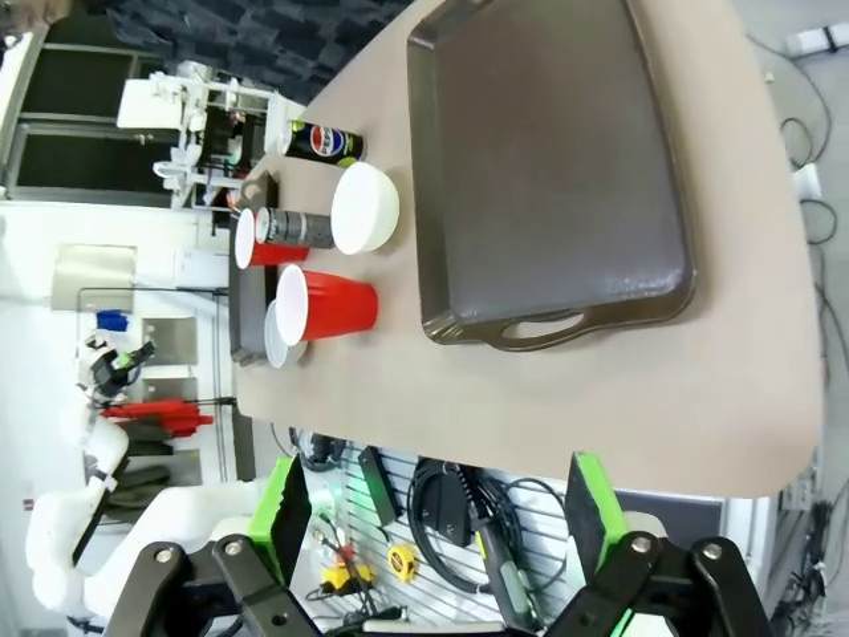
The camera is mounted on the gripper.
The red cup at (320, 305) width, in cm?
7.7 cm.
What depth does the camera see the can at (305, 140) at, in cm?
57.9 cm.
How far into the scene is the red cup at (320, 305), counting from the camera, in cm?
54.7 cm.
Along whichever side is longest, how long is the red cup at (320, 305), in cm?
13.2 cm.
